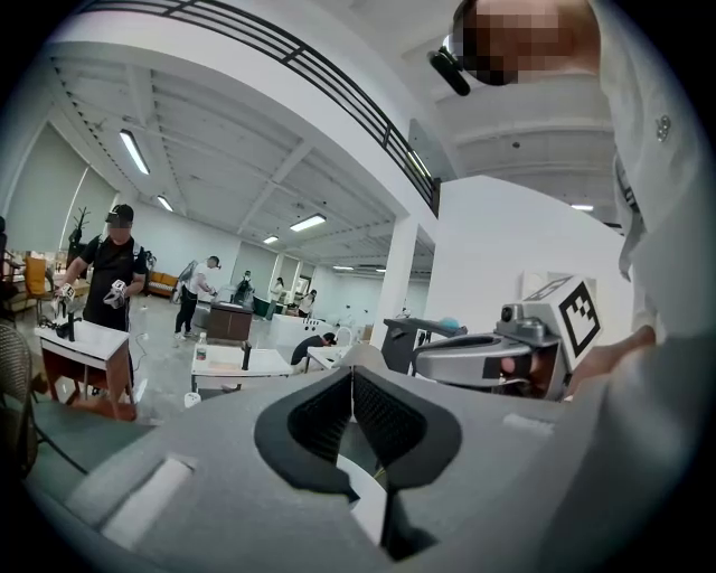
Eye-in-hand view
Under 3.2m from the camera, point (488, 216)?
Answer: yes
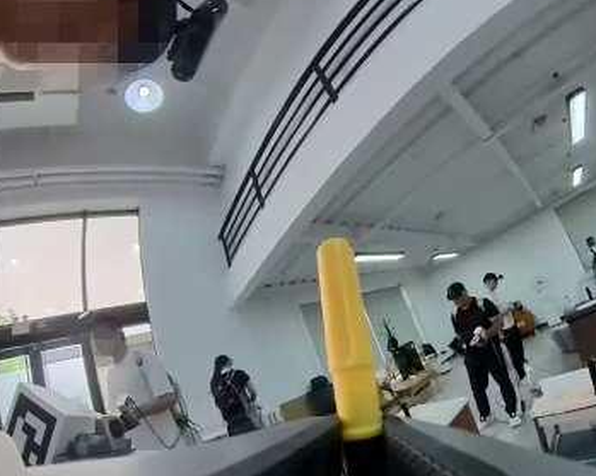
Under 1m from the camera, point (458, 169)?
Answer: no
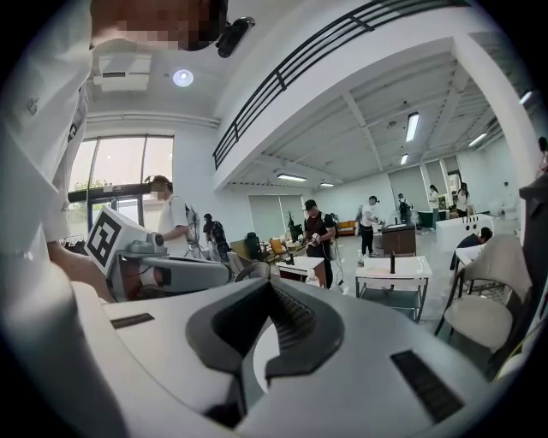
Under 6.3m from the camera, point (238, 238)?
Answer: yes
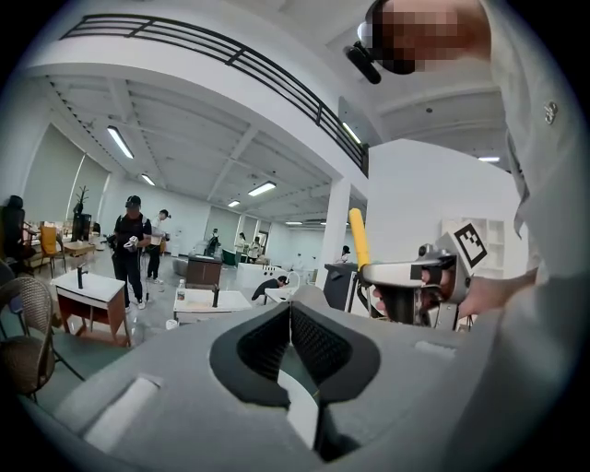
Under 2.2m from the camera, point (286, 208)?
Answer: no
